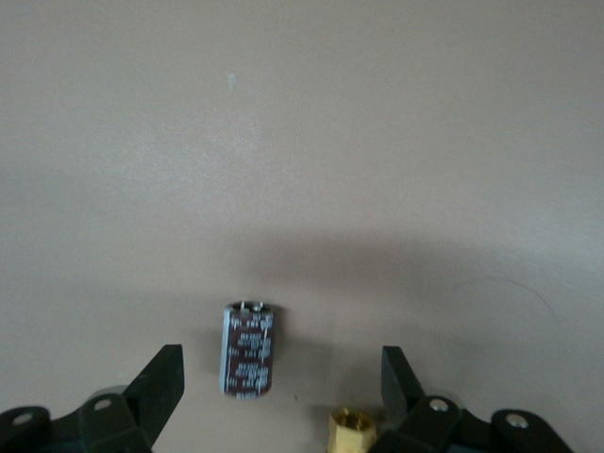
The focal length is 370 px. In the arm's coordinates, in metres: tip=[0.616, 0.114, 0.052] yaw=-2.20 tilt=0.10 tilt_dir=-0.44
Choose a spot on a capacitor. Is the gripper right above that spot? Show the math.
Capacitor: at (248, 327)
Spot straight below the gripper: (289, 334)
Gap right in the image ~ -0.020 m
Gap up in the image ~ 0.011 m
Image right, in the arm's axes = (cos(yaw), sin(yaw)) = (cos(-2.20), sin(-2.20)) = (-0.589, -0.808)
Image up, in the arm's axes = (-sin(yaw), cos(yaw)) = (0.808, -0.589)
Move = gap right * image right + gap up * image up = -0.020 * (-0.589, -0.808) + 0.011 * (0.808, -0.589) = (0.021, 0.010) m
New position = tip + move = (0.616, 0.114) + (0.021, 0.010) = (0.637, 0.124) m
Distance to move = sqrt(0.021**2 + 0.010**2) = 0.023 m
Lined up (within 0.02 m)? 0.023 >= 0.02, so no
